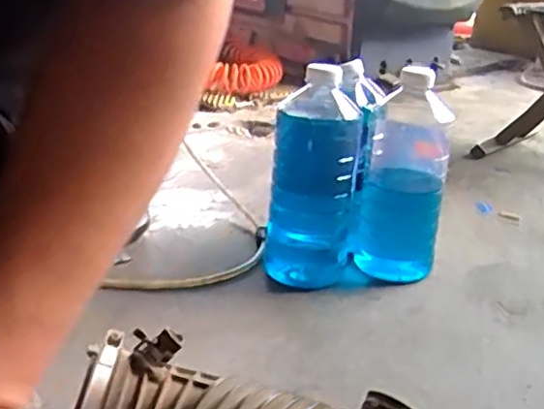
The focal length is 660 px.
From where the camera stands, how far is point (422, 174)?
2.649 feet

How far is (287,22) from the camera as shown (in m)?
1.879

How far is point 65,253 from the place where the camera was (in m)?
0.350

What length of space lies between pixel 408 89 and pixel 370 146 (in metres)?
0.082

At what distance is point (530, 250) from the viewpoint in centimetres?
91.3

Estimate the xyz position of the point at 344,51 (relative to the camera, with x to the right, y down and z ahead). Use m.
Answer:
(0.187, -0.396, 1.694)

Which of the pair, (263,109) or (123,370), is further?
(263,109)

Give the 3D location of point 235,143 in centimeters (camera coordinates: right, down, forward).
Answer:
(-7.4, -12.4, 135.3)

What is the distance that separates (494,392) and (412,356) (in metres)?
0.081

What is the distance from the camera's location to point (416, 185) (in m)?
0.806

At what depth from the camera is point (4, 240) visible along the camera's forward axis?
1.172 ft

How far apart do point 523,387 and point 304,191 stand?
31.3 centimetres

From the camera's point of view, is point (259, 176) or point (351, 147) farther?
point (259, 176)

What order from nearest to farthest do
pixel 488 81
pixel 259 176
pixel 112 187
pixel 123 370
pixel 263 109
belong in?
pixel 112 187 < pixel 123 370 < pixel 259 176 < pixel 263 109 < pixel 488 81

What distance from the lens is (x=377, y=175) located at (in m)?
0.802

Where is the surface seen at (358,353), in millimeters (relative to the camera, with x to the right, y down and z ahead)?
(86, 147, 655)

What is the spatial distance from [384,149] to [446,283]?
0.590 feet

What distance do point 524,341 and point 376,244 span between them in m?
0.215

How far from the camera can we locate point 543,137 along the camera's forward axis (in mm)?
1459

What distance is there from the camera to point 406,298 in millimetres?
771

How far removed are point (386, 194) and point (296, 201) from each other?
123 millimetres

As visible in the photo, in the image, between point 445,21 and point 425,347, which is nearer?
point 425,347

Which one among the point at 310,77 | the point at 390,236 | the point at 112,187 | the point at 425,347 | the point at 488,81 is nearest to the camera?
the point at 112,187
